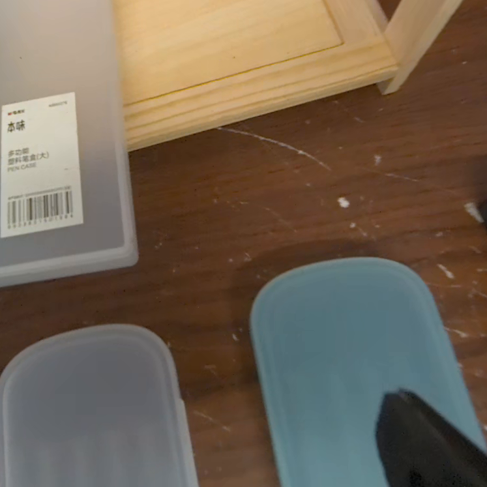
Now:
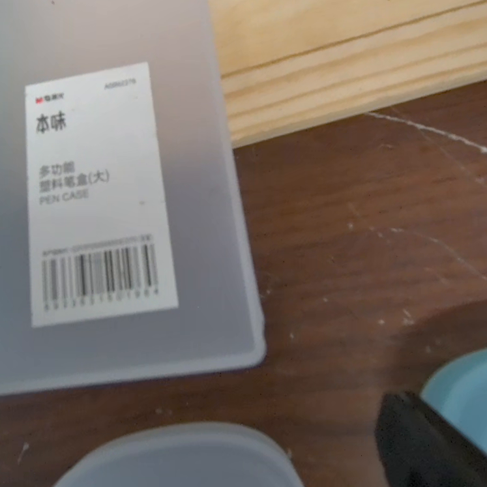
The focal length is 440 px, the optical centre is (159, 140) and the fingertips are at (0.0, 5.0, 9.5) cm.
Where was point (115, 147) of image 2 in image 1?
[52, 139]
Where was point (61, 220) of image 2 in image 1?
[20, 179]
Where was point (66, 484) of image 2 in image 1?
[15, 362]
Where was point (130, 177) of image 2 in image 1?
[60, 155]
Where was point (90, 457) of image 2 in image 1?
[32, 346]
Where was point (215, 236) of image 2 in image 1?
[107, 186]
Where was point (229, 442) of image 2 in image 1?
[123, 327]
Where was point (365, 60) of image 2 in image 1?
[215, 94]
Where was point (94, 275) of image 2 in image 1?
[36, 208]
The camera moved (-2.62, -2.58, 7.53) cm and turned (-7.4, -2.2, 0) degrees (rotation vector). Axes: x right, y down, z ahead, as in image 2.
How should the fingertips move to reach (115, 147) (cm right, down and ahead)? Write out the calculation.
Same point in image 1: (52, 139)
Lens distortion: small
Corrected for the turn = (52, 139) rotated by (7.4, 2.2, 0) degrees = (69, 82)
Shift in y = 82 - 147 = -65 px
Pixels from centre = 82 - 140 = -58 px
Depth = (focal length * move down - pixels from centre * move ahead) / shift = (440 * (-2.58) - (-58) * 7.53) / (-65) = (-1135.2 - (-436.74)) / (-65) = -698.46 / (-65) = 10.7 cm
Right of the camera = (x - centre x) * depth / focal length = (115 - 159) * 10.7 / 440 = -1.1 cm
Down from the camera = (y - centre y) * depth / focal length = (147 - 140) * 10.7 / 440 = 0.2 cm
From the fingertips = (right, down, depth) - fingertips = (-1.1, 0.2, 10.7) - (0.0, 5.0, 9.5) = (-1.1, -4.8, 1.2) cm
If I closed now, would that point be between the fingertips? no
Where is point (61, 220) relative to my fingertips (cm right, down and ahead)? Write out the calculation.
Same point in image 1: (20, 179)
Lens distortion: small
Corrected for the turn = (20, 179) rotated by (7.4, 2.2, 0) degrees = (39, 122)
Shift in y = 122 - 220 = -98 px
Pixels from centre = 122 - 140 = -18 px
Depth = (focal length * move down - pixels from centre * move ahead) / shift = (440 * (-2.58) - (-18) * 7.53) / (-98) = (-1135.2 - (-135.54)) / (-98) = -999.66 / (-98) = 10.2 cm
Right of the camera: about -2.3 cm
Down from the camera: about 1.7 cm
From the fingertips = (right, down, depth) - fingertips = (-2.3, 1.7, 10.2) - (0.0, 5.0, 9.5) = (-2.3, -3.3, 0.7) cm
If I closed now, would that point be between the fingertips? no
